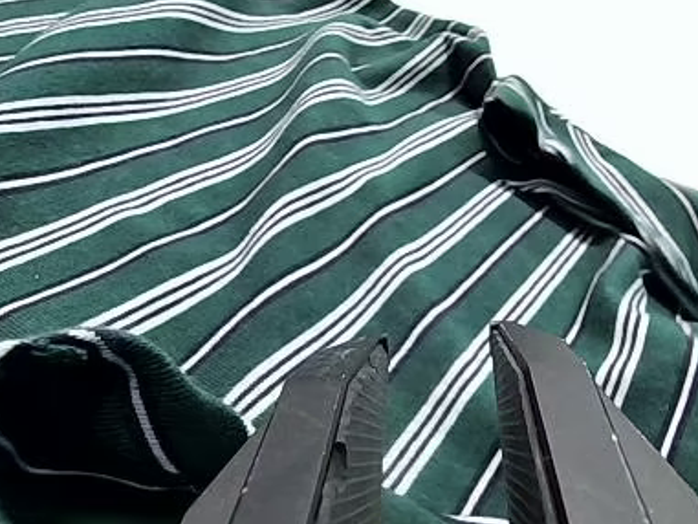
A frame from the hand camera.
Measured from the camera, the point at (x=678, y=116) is 35.5cm away.
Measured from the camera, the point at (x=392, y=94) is 28.9cm away.
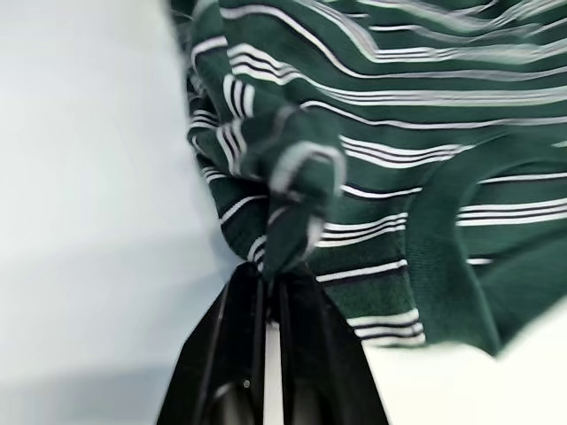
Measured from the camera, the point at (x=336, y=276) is 10.3cm away.
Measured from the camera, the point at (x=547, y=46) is 17.9cm away.
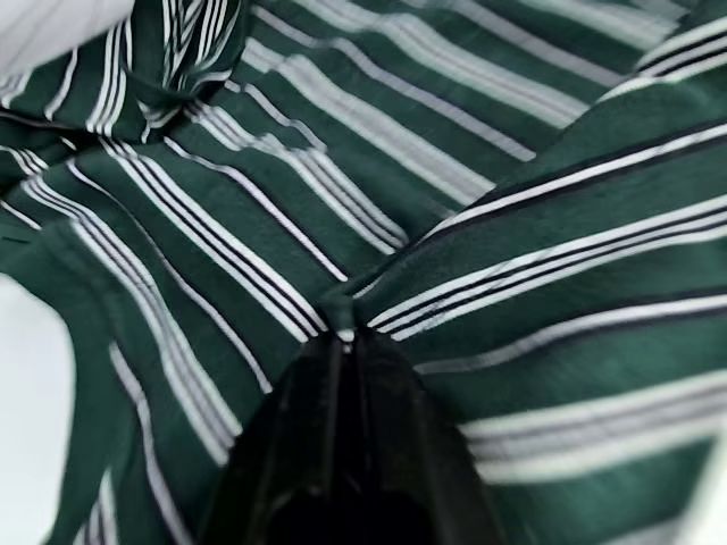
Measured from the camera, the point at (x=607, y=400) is 7.3cm away.
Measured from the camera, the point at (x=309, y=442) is 6.1cm away.
